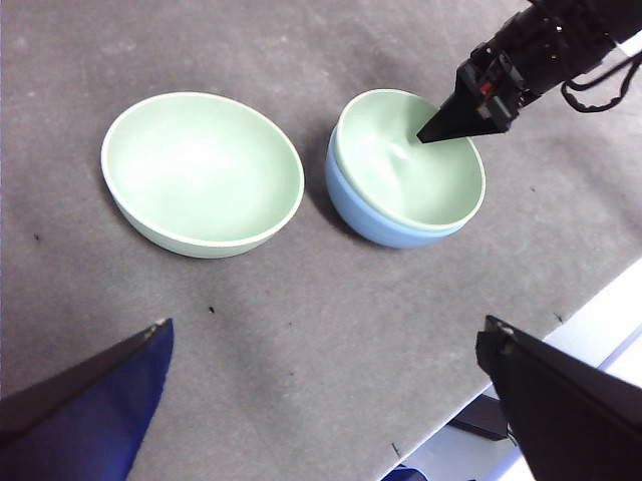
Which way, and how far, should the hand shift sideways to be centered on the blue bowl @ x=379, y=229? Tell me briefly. My estimate is 1.6 inches right.
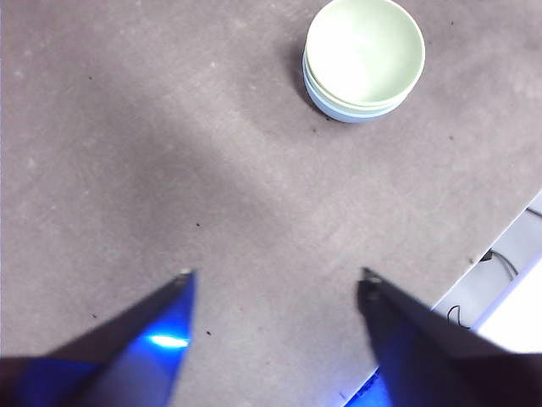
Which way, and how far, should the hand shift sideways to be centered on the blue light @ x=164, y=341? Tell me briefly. My estimate is 1.0 inches left.
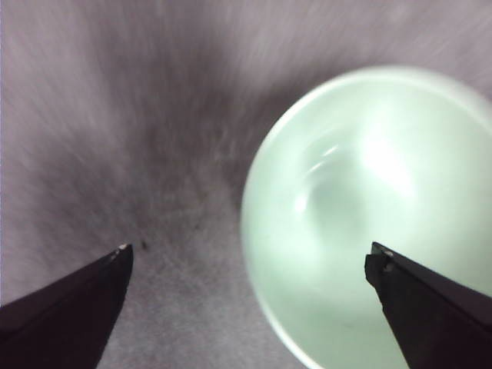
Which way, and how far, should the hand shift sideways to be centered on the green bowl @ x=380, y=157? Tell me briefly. My estimate is 2.9 inches right.
